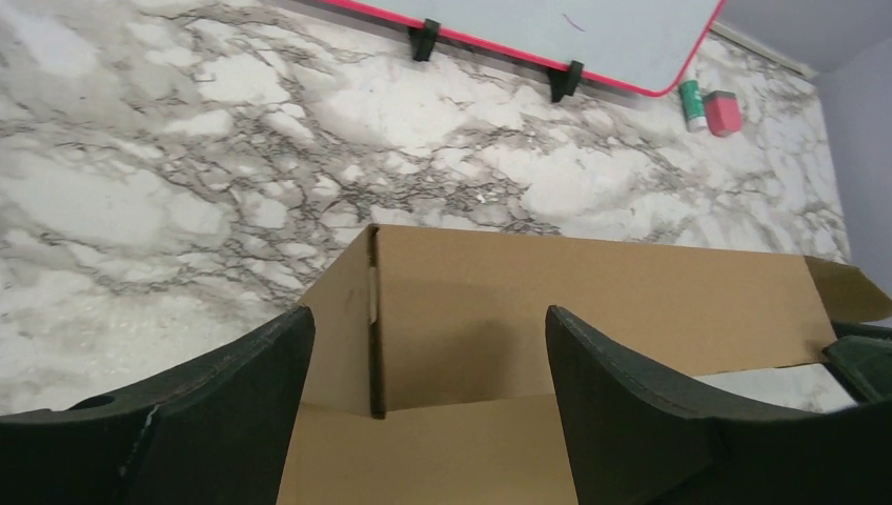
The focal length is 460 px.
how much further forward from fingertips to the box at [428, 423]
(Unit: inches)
1.5 in.
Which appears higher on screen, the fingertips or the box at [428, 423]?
The fingertips.
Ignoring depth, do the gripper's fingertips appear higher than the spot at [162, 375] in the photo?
Yes.
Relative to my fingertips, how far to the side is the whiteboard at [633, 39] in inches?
7.4 in right.
